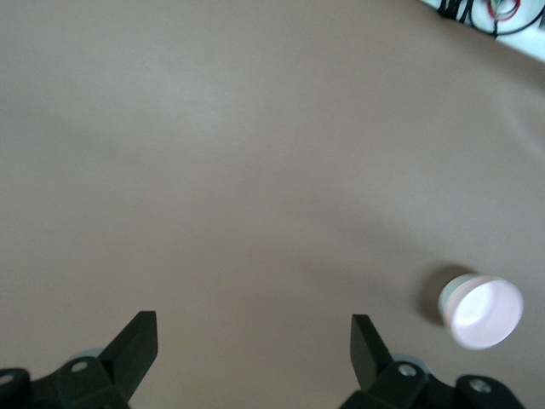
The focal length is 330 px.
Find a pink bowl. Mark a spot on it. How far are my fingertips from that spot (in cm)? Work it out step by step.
Where the fingertips would meet: pixel (254, 333), depth ≈ 16.4 cm
Pink bowl: pixel (481, 311), depth ≈ 54.2 cm
Ahead = object depth − fingertip depth = 54.2 − 16.4 = 37.8 cm
Right of the fingertips ≈ 35.2 cm
Down from the fingertips ≈ 10.9 cm
Distance = √(ahead² + right² + down²) = √(37.8² + 35.2² + 10.9²) = 52.8 cm
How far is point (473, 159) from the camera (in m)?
0.549
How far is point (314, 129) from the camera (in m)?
0.543
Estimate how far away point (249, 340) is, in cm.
59.9
